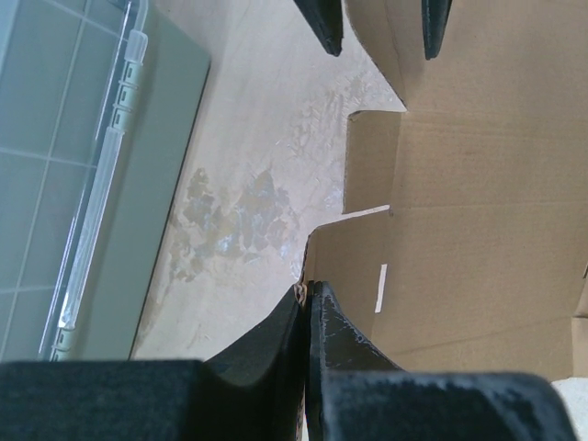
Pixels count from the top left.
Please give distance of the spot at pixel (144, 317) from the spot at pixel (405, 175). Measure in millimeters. 389 millimeters
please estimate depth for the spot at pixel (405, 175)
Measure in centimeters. 20.1 centimeters
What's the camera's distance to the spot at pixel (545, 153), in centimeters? 22.4 centimeters
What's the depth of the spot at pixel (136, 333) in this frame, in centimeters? 48.6 centimeters
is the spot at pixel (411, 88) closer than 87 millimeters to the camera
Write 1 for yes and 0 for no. 0
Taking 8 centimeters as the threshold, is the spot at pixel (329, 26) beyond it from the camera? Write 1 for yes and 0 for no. 1
